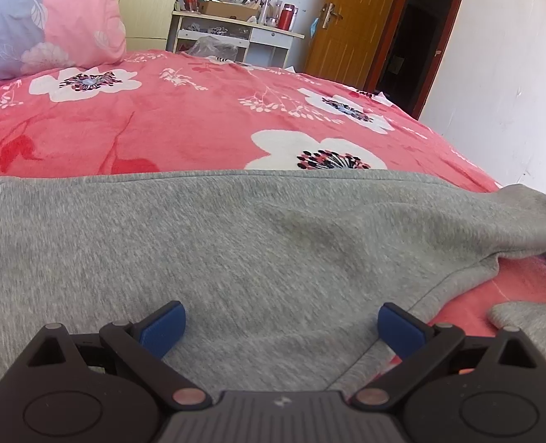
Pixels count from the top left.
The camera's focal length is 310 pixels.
the depth at the bed at pixel 195,124?
=> The bed at pixel 195,124 lies at roughly 0.360 meters from the camera.
Point 403,65 or point 193,3: which one is nearer the camera?
=> When point 403,65 and point 193,3 are compared by distance to the camera, the closer is point 193,3.
distance from camera to the cluttered white desk at pixel 237,28?
=> In this image, the depth of the cluttered white desk at pixel 237,28 is roughly 1.710 meters.
the orange wooden door at pixel 345,19 vs the grey sweatshirt at pixel 237,249, which is further away
=> Checking the orange wooden door at pixel 345,19 against the grey sweatshirt at pixel 237,249, the farther from the camera turns out to be the orange wooden door.
Point 190,232 vs point 85,348: how much deeper into the scene is the first?
=> The range offset of point 190,232 beyond point 85,348 is 0.106 meters.
Under 0.077 meters from the camera, point 233,409? Reply YES or NO.
=> YES
Next, the distance between point 77,136 and the cluttered white desk at pixel 237,28.
=> A straight line from point 77,136 to the cluttered white desk at pixel 237,28 would be 1.836 meters long.
